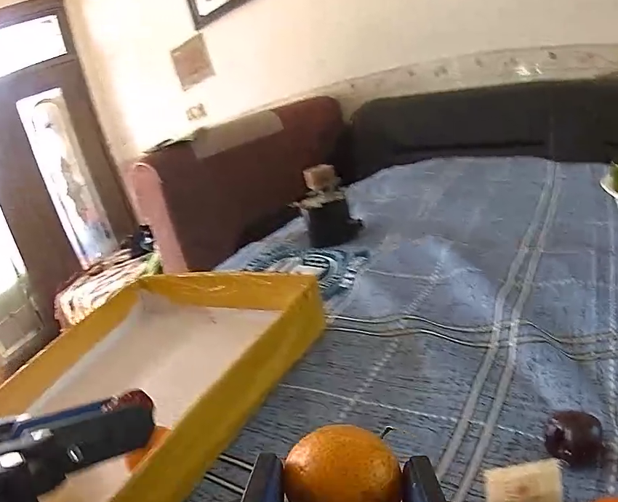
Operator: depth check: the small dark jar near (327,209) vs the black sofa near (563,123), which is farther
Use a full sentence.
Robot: Between the black sofa near (563,123) and the small dark jar near (327,209), the one that lies farther from the camera is the black sofa.
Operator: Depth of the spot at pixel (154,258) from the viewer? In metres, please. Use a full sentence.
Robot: In this image, the depth of the spot at pixel (154,258) is roughly 2.04 meters.
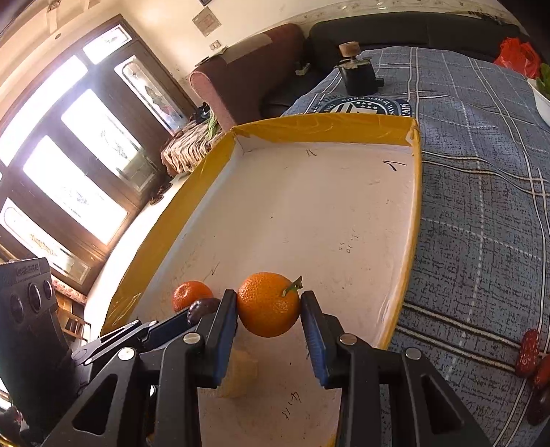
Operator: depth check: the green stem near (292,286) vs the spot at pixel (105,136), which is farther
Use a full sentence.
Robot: Between the spot at pixel (105,136) and the green stem near (292,286), the one that lies farther from the camera is the spot at pixel (105,136).
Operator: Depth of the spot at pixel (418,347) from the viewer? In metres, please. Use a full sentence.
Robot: In this image, the depth of the spot at pixel (418,347) is roughly 0.10 meters.
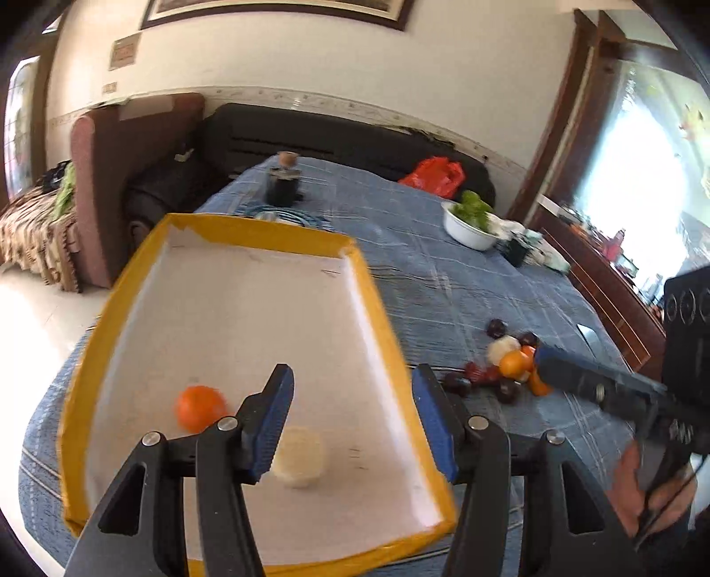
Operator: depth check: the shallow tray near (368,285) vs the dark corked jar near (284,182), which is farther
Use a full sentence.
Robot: Between the dark corked jar near (284,182) and the shallow tray near (368,285), the one that lies farther from the camera is the dark corked jar.
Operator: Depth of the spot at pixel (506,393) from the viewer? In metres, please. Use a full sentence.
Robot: In this image, the depth of the spot at pixel (506,393) is roughly 0.24 meters.
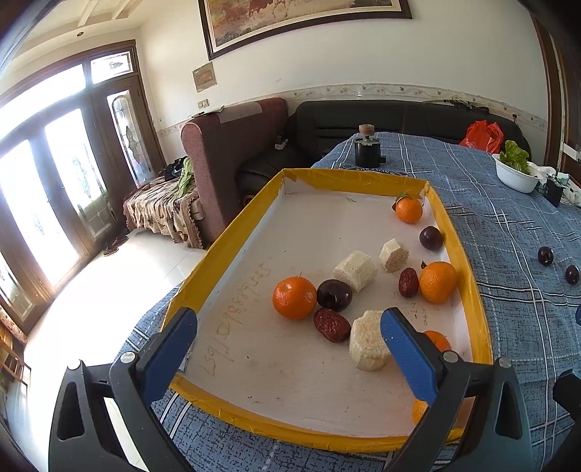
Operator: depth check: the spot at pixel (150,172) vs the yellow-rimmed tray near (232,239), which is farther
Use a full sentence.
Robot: Between the yellow-rimmed tray near (232,239) and the spot at pixel (150,172), the one that lies farther from the camera is the spot at pixel (150,172).
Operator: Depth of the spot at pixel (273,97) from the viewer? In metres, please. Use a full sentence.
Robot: In this image, the depth of the spot at pixel (273,97) is roughly 1.70 meters.
